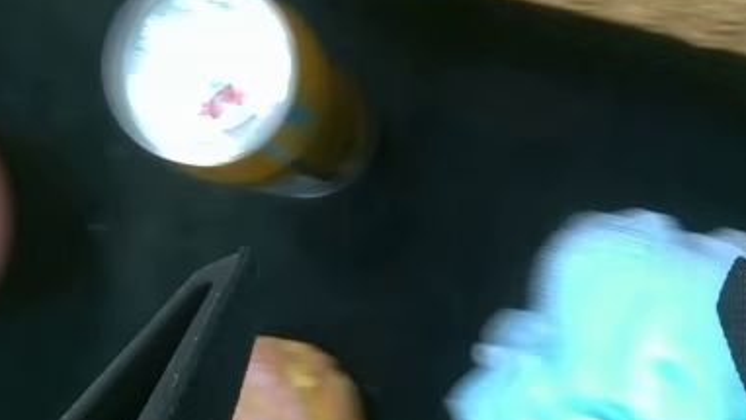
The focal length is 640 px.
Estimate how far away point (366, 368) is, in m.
0.290
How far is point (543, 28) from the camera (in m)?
0.267
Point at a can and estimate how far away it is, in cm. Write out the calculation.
Location: (227, 92)
Edges: (194, 174), (282, 7)
Size in the image = √((282 - 194)² + (174 - 7)²) = 189 px
Actual size ≈ 6.0 cm
Distance = focal length · actual size / size in the image = 640 · 6.0 / 189 = 20.3 cm
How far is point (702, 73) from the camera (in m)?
0.260
